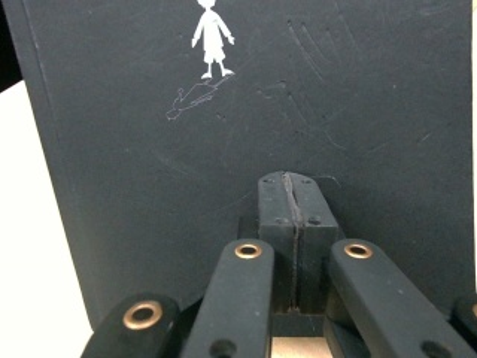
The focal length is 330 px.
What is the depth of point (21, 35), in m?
0.115
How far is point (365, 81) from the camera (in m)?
0.107
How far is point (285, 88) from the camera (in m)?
0.111
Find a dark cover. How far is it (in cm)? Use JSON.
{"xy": [340, 108], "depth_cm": 11.1}
